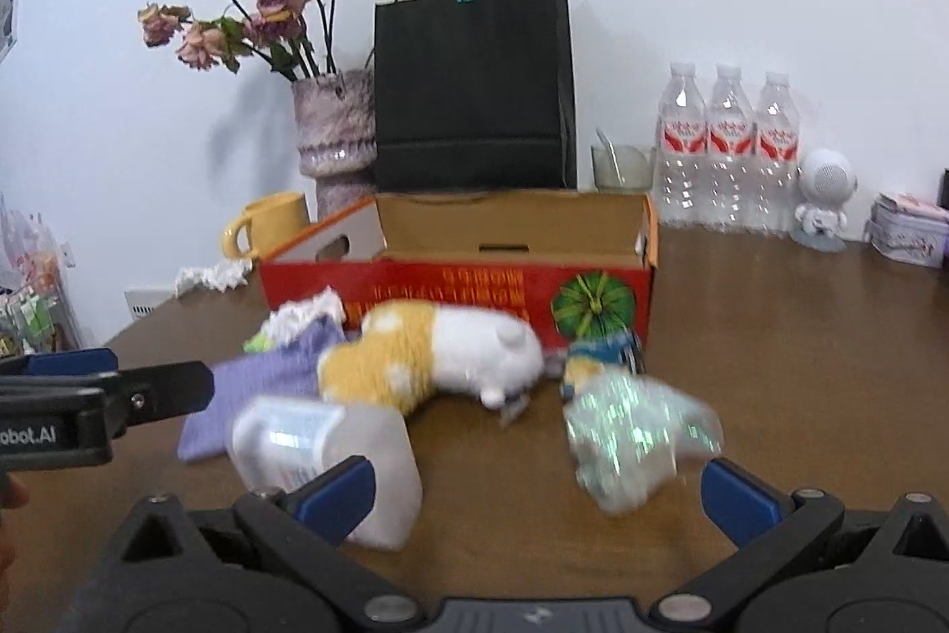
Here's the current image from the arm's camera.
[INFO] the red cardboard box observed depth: 23.2 inches
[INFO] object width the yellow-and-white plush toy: 2.3 inches
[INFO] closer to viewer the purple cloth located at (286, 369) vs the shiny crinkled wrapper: The shiny crinkled wrapper
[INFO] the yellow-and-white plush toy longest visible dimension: 5.2 inches
